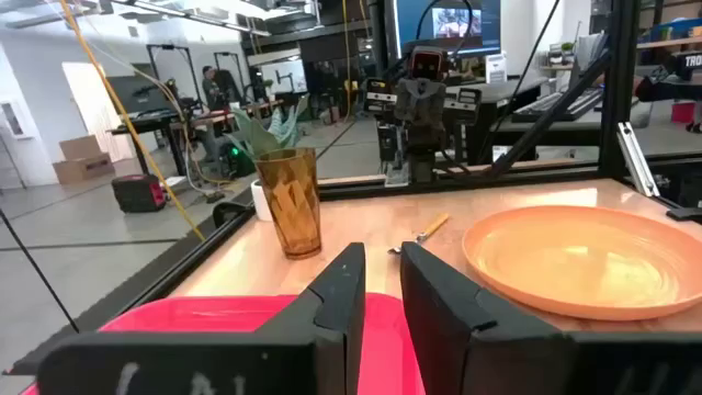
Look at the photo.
Operator: Can you tell me whether the surface at <615, 110> or the surface at <489, 153> is closer to the camera? Tell me briefly.
Robot: It's the surface at <615, 110>.
Operator: Can you tell me whether the surface at <320, 68> or the surface at <129, 206> is closer to the camera? Tell me briefly.
Robot: It's the surface at <129, 206>.
Operator: Can you tell me whether the surface at <163, 307> or the surface at <132, 24> is closer to the camera? Tell me briefly.
Robot: It's the surface at <163, 307>.
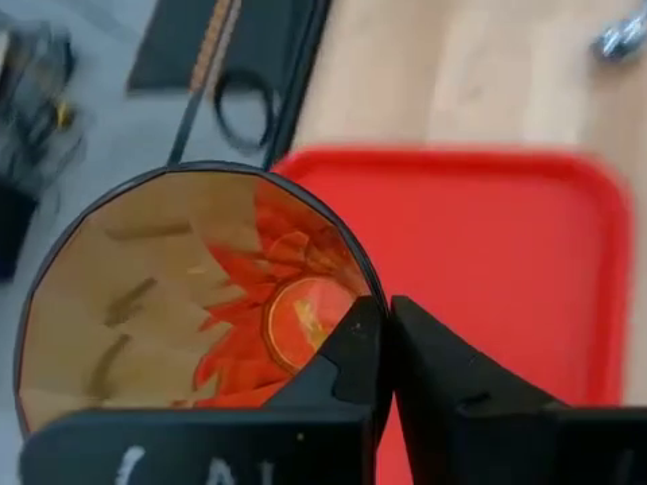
Operator: Can you tell me whether the surface at <516, 235> or the surface at <291, 318> is closer to the camera? Tell me briefly.
Robot: It's the surface at <291, 318>.
Operator: Can you tell me whether the surface at <573, 170> or the surface at <220, 49> is closer to the camera? Tell me briefly.
Robot: It's the surface at <573, 170>.
Operator: Can you tell me whether the surface at <223, 375> or the surface at <535, 70> is closer to the camera? Tell me briefly.
Robot: It's the surface at <223, 375>.
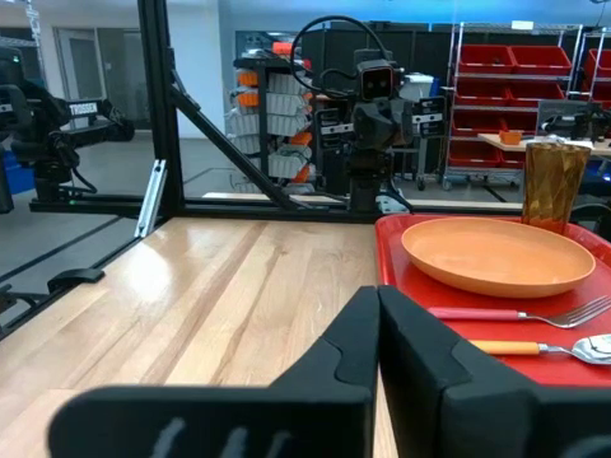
Operator: Can you tell me whether the surface at <252, 311> or the surface at <382, 435> is closer to the camera? Tell me briefly.
Robot: It's the surface at <382, 435>.
Operator: Can you tell me whether the surface at <475, 146> or the surface at <583, 263> is closer to the camera? Tell me briefly.
Robot: It's the surface at <583, 263>.
Operator: Can you tell me whether the surface at <470, 66> or the surface at <94, 54> is closer to the camera? Tell me briefly.
Robot: It's the surface at <470, 66>.
